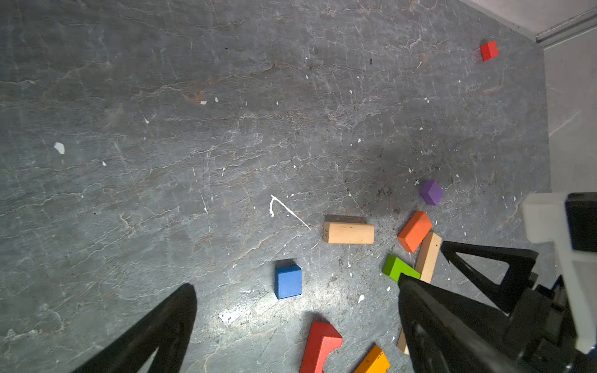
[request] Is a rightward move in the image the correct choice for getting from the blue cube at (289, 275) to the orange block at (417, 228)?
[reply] yes
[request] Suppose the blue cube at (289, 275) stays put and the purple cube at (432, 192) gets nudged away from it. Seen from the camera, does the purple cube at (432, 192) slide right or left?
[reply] right
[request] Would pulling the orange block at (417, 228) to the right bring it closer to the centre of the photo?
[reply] no
